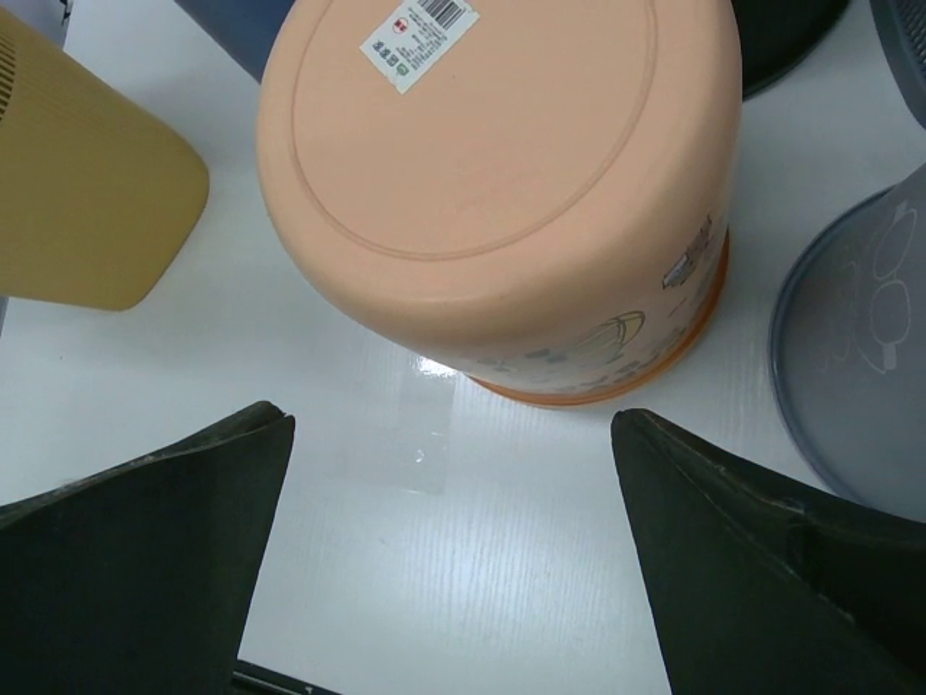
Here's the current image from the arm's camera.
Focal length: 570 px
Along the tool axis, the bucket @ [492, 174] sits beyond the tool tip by 9.6 centimeters.
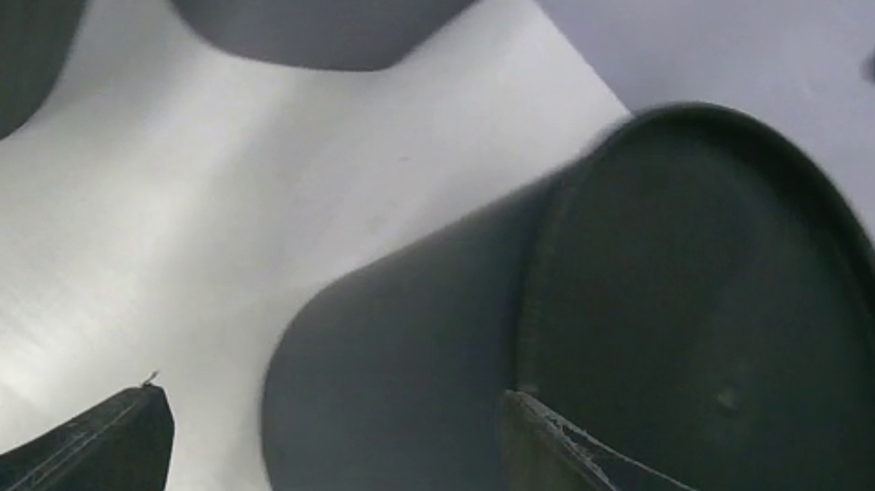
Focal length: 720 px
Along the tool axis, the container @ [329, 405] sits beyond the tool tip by 11.6 centimeters.
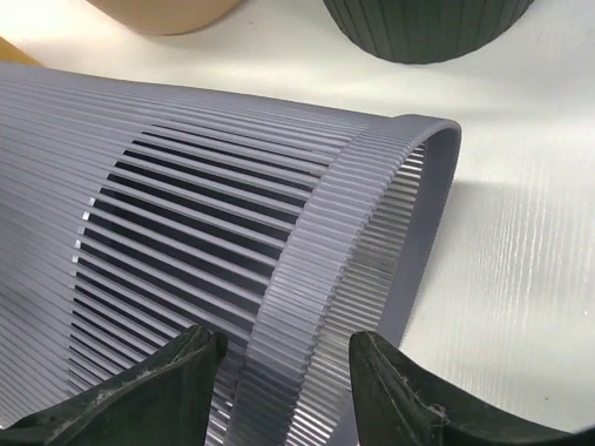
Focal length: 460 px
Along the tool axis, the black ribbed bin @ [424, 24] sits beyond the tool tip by 24.0 centimeters.
